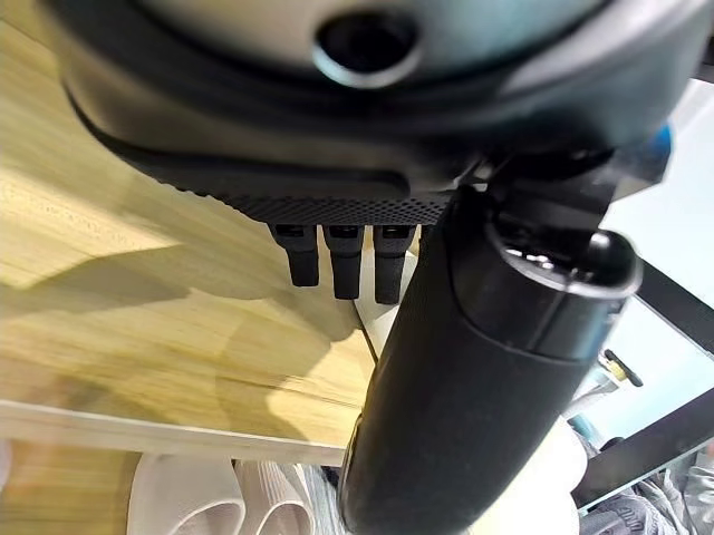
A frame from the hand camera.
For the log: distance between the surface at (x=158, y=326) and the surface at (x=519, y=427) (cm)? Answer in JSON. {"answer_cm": 13.2}
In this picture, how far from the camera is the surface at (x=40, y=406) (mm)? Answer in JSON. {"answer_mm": 90}
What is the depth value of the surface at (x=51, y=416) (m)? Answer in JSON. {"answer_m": 0.092}
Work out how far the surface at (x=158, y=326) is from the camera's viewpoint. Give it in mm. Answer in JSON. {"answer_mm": 133}
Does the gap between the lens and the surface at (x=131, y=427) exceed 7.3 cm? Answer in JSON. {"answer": true}
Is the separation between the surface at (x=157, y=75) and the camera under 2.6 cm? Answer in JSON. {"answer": false}
